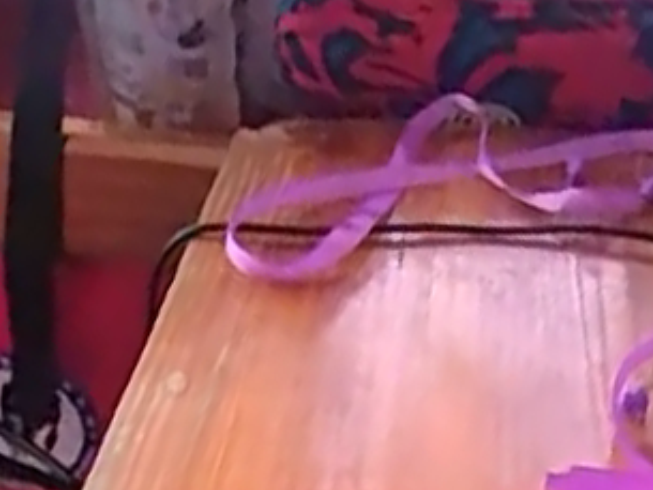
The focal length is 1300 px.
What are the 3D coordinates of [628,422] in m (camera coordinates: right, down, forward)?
(0.090, 0.053, 0.387)

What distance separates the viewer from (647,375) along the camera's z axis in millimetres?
406

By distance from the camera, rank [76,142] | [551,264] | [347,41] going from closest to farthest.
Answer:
1. [551,264]
2. [347,41]
3. [76,142]

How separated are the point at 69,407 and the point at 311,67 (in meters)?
0.247

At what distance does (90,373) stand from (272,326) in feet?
0.942

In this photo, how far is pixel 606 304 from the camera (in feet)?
1.447

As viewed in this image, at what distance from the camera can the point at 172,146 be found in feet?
2.088

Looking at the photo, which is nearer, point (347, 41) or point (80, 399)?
point (347, 41)

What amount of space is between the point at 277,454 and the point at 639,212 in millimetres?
188

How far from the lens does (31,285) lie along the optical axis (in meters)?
0.665

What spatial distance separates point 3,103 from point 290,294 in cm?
22.8

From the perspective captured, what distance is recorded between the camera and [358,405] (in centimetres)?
39.2

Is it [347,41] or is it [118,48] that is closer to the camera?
[347,41]

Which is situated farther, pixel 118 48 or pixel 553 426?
pixel 118 48

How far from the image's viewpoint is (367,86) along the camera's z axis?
563 millimetres

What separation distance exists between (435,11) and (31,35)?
18.7cm

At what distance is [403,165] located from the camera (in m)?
0.532

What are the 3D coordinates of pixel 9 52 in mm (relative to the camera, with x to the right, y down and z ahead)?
(-144, -88, 608)

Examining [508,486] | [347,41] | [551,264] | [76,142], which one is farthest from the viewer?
[76,142]

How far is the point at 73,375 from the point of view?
70.1 centimetres

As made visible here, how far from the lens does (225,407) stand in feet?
1.312

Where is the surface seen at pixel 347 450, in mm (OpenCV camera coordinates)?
(6, 58, 375)

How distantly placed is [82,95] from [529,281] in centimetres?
26.3
